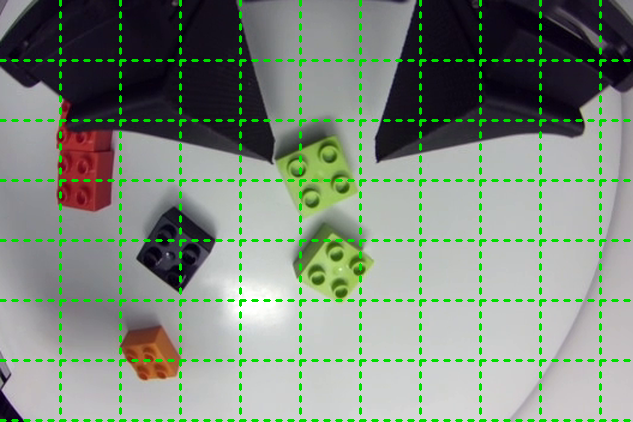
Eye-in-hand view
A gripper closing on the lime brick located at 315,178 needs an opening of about 3 cm.
